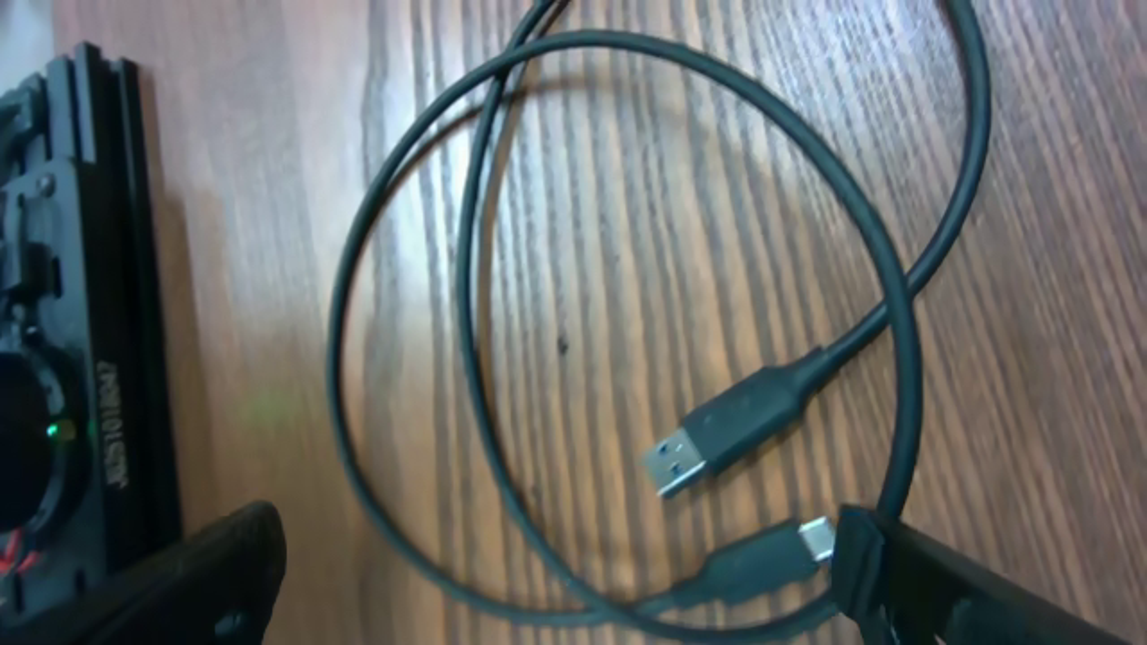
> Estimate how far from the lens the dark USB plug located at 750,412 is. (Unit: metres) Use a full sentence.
The estimated depth of the dark USB plug located at 750,412 from the camera is 0.129 m.
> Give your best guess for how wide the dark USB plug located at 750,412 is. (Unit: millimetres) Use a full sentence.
For the dark USB plug located at 750,412, the width is 14 mm.
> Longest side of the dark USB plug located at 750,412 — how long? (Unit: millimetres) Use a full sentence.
Measured along its longest side, the dark USB plug located at 750,412 is about 46 mm.
